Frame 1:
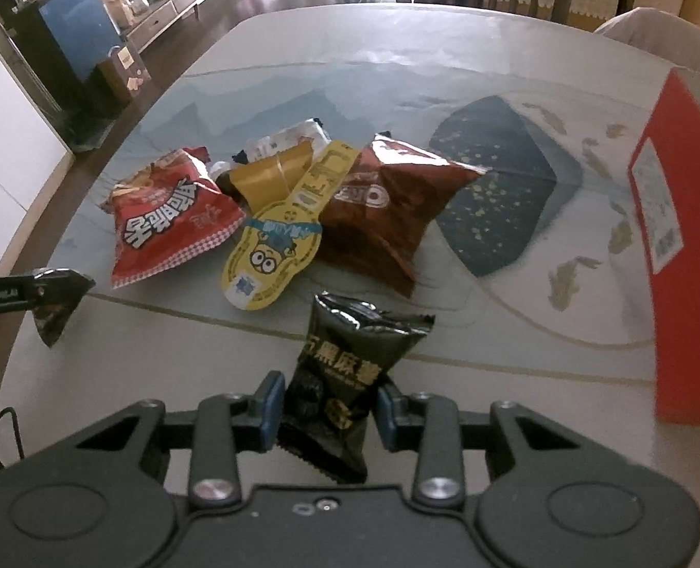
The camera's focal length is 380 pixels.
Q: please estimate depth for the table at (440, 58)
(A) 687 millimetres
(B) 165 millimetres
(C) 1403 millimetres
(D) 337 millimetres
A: (D)
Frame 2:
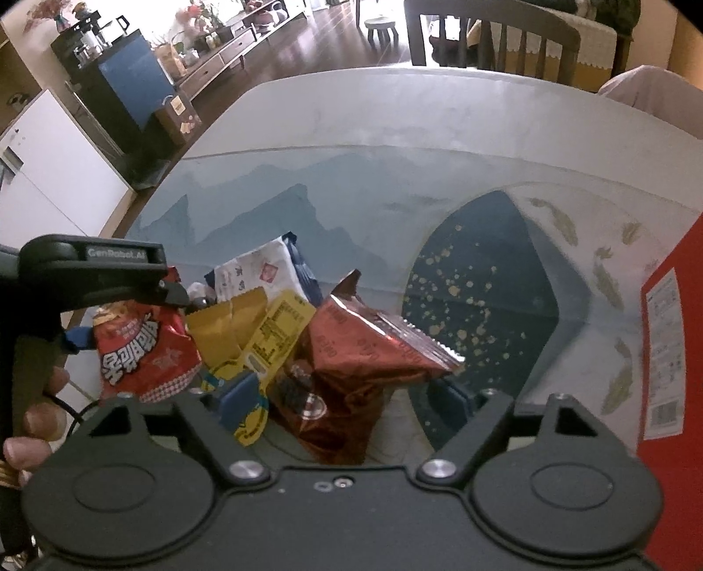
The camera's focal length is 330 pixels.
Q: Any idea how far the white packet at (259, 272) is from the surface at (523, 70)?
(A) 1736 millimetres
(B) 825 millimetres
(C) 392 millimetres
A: (A)
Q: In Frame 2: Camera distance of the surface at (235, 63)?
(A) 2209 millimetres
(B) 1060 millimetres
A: (A)
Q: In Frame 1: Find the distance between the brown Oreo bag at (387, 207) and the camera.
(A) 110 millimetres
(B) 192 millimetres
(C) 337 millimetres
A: (B)
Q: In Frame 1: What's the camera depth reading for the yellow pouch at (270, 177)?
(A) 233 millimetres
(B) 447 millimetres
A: (A)
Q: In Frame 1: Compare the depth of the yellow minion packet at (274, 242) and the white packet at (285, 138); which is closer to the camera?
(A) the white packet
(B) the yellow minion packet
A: (B)
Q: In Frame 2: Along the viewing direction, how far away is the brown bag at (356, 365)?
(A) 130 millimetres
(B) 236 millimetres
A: (A)
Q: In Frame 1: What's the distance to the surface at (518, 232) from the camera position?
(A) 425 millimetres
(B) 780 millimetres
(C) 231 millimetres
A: (C)
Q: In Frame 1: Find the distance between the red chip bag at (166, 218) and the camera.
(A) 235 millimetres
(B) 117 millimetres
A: (A)
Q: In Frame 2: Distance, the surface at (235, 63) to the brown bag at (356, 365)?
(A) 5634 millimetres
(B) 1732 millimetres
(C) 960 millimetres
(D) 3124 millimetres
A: (D)
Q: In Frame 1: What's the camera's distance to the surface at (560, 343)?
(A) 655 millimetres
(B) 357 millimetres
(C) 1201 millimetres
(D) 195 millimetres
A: (D)
